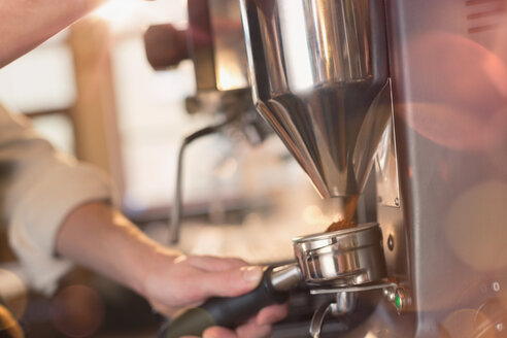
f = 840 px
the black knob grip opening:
5 centimetres
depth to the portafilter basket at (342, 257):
67 centimetres
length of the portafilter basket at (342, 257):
7 centimetres
